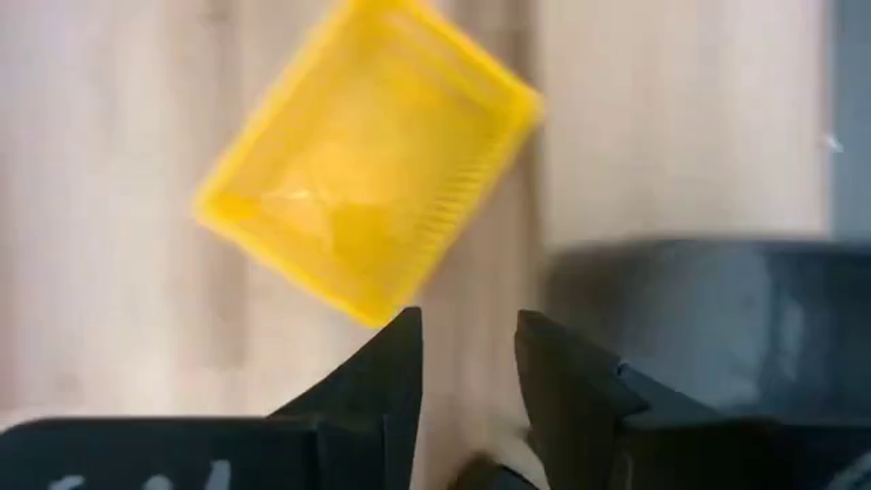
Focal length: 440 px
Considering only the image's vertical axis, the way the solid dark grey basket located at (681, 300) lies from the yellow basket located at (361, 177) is down.
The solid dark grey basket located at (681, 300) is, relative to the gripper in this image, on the right.
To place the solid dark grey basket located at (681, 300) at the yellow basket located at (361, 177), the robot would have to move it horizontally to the left in the image.
